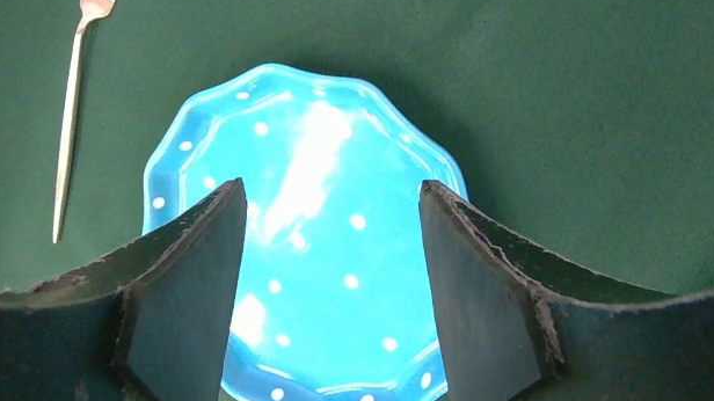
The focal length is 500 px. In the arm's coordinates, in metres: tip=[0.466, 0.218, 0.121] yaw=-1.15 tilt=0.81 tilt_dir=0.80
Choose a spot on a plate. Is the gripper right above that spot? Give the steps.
Plate: pixel (312, 144)
Going straight down, the gripper lands at: (403, 143)
Offset right in the image ≈ -0.049 m
Offset up in the image ≈ -0.005 m
Image right, in the arm's axes = (cos(yaw), sin(yaw)) = (cos(-1.15), sin(-1.15)) = (0.408, -0.913)
Image up, in the arm's axes = (-sin(yaw), cos(yaw)) = (0.913, 0.408)
Move = offset right * image right + offset up * image up = -0.049 * (0.408, -0.913) + (-0.005) * (0.913, 0.408) = (-0.025, 0.043) m
New position = tip + move = (0.466, 0.218) + (-0.025, 0.043) = (0.441, 0.261) m
Length of the move = sqrt((-0.025)^2 + 0.043^2) = 0.050 m
Lined up (within 0.02 m)? 0.050 >= 0.02, so no
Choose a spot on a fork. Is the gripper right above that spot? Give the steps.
Fork: pixel (96, 5)
Going straight down, the gripper lands at: (403, 143)
Offset right in the image ≈ -0.196 m
Offset up in the image ≈ 0.070 m
Image right, in the arm's axes = (cos(yaw), sin(yaw)) = (cos(-1.15), sin(-1.15)) = (0.408, -0.913)
Image up, in the arm's axes = (-sin(yaw), cos(yaw)) = (0.913, 0.408)
Move = offset right * image right + offset up * image up = -0.196 * (0.408, -0.913) + 0.070 * (0.913, 0.408) = (-0.016, 0.208) m
New position = tip + move = (0.466, 0.218) + (-0.016, 0.208) = (0.450, 0.426) m
Length of the move = sqrt((-0.016)^2 + 0.208^2) = 0.209 m
Lined up (within 0.02 m)? 0.209 >= 0.02, so no
